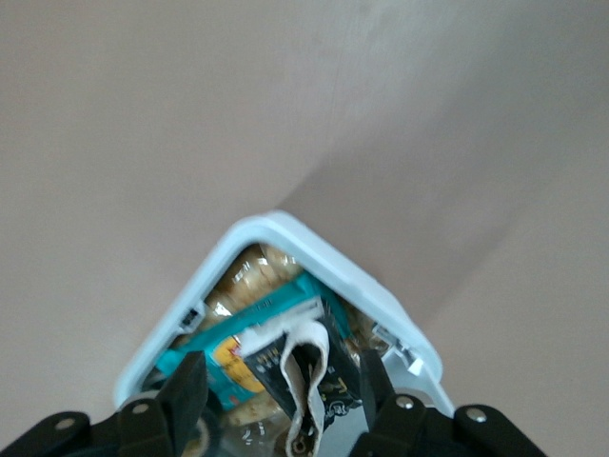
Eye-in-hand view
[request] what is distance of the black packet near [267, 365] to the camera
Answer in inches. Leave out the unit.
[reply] 7.7
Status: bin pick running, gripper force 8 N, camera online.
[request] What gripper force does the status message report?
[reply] 8 N
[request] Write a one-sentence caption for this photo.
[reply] A robot gripper reaches over a pale container filled with packaged goods.
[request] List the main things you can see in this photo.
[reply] gripper fingers, a bin, packets, a plain surface
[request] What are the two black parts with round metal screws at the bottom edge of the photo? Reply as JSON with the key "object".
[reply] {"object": "gripper fingers"}
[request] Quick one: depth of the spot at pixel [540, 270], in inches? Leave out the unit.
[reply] 12.5
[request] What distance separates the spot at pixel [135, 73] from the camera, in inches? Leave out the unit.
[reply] 12.2
